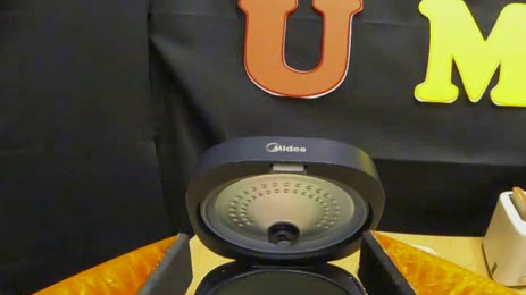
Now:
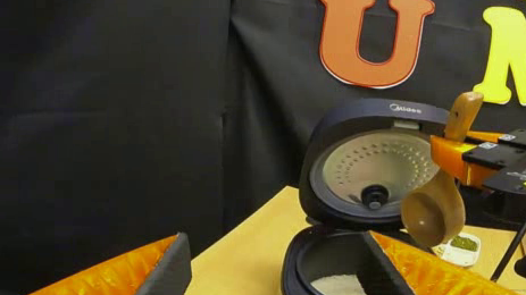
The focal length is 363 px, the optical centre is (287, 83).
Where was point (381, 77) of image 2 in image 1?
[311, 86]
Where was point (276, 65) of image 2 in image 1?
[201, 81]
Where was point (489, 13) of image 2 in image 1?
[425, 4]
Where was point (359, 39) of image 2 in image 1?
[284, 46]
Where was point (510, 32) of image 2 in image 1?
[451, 23]
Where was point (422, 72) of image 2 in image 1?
[355, 76]
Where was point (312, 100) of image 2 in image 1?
[241, 116]
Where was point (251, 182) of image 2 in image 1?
hidden
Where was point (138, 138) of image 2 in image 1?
[66, 171]
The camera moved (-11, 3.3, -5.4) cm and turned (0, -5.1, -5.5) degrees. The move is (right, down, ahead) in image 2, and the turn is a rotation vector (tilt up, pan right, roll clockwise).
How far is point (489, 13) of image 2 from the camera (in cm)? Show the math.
In image 1: (425, 4)
Lens distortion: too large to triangulate
Depth ≈ 84.0 cm
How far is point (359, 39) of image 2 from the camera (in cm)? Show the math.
In image 1: (284, 46)
Lens distortion: too large to triangulate
Depth ≈ 94.5 cm
